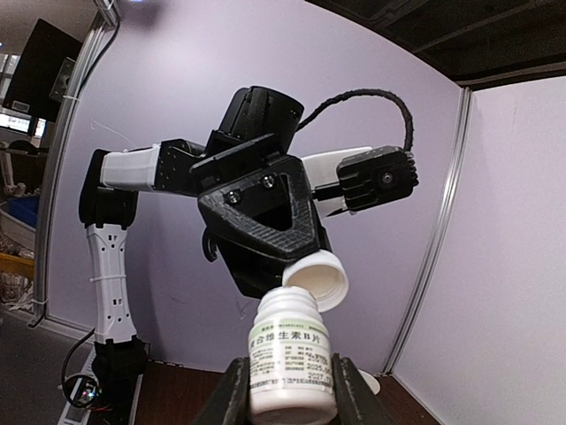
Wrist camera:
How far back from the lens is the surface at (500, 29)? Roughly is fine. 209 centimetres
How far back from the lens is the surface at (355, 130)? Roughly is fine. 71 centimetres
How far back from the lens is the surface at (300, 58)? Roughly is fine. 65 centimetres
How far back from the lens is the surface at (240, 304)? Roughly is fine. 69 centimetres
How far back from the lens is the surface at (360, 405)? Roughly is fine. 6 centimetres
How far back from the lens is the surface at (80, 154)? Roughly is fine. 54 centimetres
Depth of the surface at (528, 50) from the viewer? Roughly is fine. 189 centimetres
